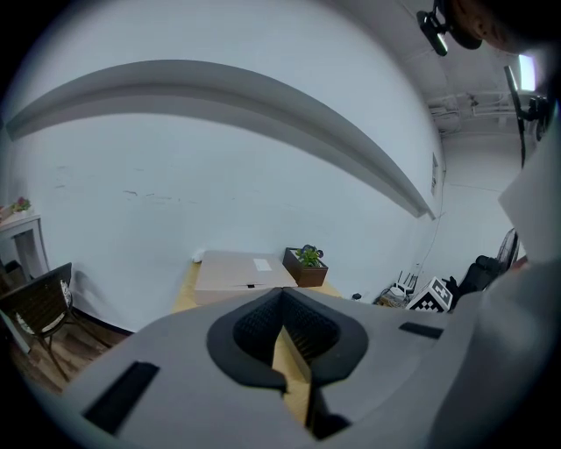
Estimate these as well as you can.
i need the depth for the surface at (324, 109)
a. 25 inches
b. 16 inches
b. 16 inches
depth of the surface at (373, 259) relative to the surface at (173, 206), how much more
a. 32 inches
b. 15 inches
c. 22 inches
c. 22 inches
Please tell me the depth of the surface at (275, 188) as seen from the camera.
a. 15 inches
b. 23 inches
b. 23 inches
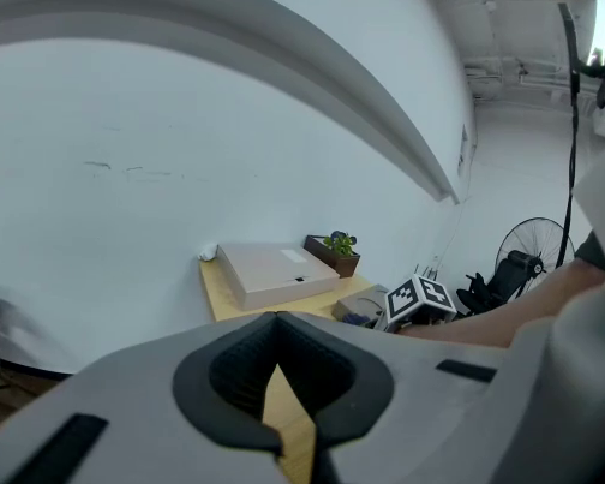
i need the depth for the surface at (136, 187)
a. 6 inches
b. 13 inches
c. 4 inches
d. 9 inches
b. 13 inches
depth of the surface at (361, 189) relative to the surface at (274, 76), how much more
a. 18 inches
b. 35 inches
a. 18 inches
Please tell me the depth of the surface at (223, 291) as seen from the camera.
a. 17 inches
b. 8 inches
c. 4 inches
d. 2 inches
a. 17 inches
